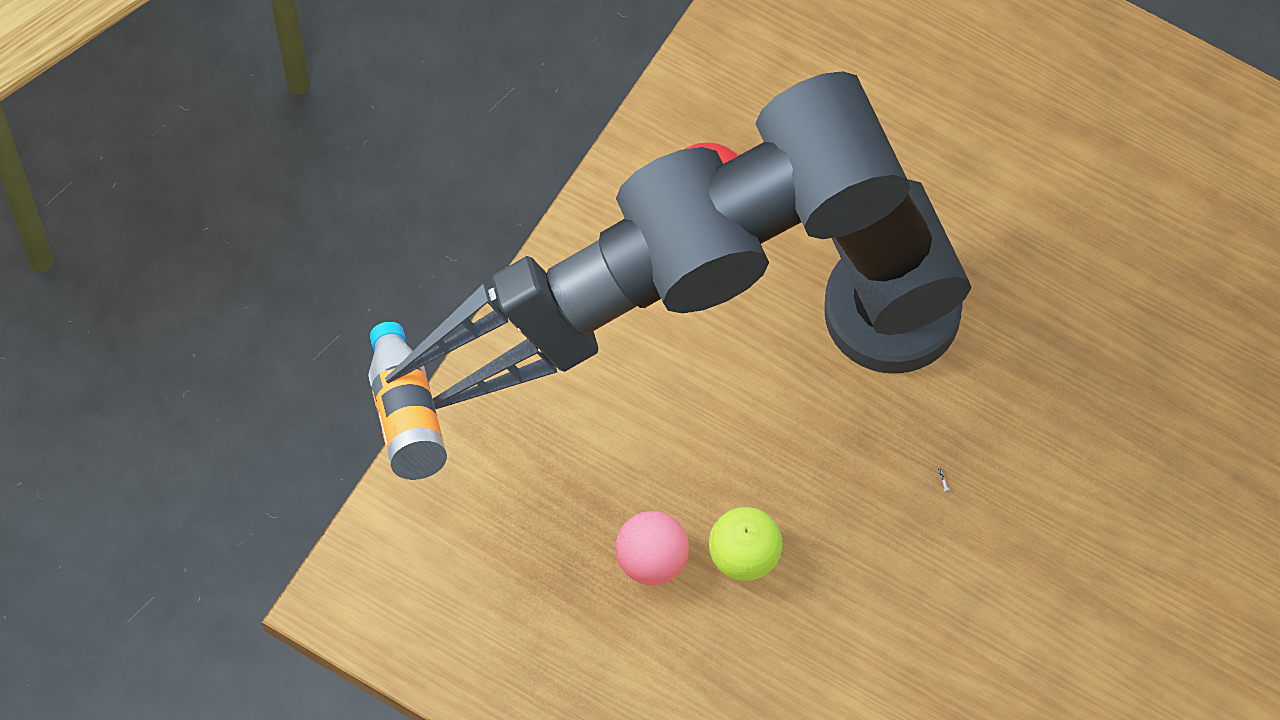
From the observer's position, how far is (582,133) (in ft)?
16.008

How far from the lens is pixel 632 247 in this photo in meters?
3.412

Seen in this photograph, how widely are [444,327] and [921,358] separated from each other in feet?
1.666

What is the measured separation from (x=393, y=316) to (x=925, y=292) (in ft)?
4.213

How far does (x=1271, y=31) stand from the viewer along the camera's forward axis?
4926 millimetres

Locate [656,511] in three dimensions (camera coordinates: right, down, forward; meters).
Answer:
(0.015, 0.137, 3.651)

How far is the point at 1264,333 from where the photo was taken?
376.7 cm

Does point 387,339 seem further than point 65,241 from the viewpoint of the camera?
No

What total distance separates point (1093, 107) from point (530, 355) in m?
0.689

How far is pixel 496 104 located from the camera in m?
4.896

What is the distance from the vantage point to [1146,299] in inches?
148.90

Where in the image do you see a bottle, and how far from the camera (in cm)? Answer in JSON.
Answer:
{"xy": [405, 408], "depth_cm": 346.1}

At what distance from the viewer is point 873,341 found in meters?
3.729

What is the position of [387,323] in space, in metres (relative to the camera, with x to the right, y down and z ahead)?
(-0.221, -0.032, 3.542)

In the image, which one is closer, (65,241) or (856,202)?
(856,202)

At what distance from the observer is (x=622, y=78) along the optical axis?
4.909 meters

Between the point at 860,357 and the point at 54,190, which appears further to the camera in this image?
the point at 54,190

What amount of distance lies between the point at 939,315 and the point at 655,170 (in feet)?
1.304
